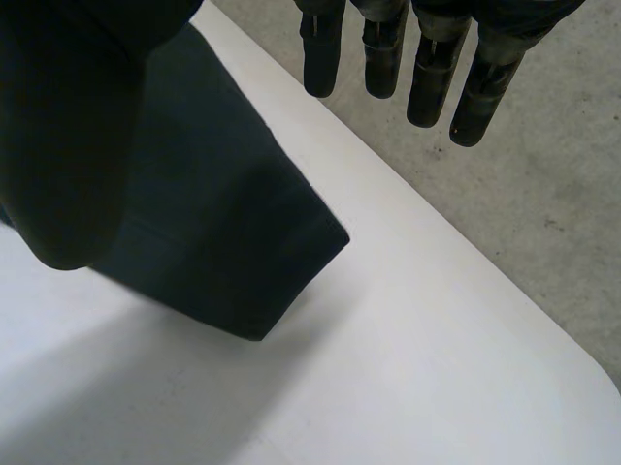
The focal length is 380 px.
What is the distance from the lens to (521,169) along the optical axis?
59.2cm

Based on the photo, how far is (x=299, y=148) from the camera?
50.4 cm

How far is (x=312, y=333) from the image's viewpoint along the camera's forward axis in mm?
271

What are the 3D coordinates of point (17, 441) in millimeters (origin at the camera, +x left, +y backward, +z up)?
(107, -141, -79)

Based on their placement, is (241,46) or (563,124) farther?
(241,46)

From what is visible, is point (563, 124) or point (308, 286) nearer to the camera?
point (308, 286)

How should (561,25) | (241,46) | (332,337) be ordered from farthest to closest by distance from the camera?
(241,46)
(561,25)
(332,337)

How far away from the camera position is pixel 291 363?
0.24 metres

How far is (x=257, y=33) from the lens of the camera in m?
0.76

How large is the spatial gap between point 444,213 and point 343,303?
0.42 m

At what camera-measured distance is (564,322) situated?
2.015 feet

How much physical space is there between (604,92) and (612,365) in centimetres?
41.7

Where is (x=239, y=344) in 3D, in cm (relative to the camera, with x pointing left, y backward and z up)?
(4.1, -22.8, -6.9)

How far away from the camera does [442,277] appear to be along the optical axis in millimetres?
470

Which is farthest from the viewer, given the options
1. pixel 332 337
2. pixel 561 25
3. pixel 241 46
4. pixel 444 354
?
pixel 241 46

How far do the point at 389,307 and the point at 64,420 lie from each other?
26.2 cm

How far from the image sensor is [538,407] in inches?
15.17

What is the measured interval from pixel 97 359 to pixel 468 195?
1.981ft

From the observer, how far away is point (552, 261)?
1.974 feet

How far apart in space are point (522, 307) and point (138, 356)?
563 millimetres

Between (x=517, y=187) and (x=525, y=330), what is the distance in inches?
8.88

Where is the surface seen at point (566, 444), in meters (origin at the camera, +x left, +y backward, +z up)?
(-0.250, -0.365, -0.208)

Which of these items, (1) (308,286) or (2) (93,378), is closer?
(2) (93,378)
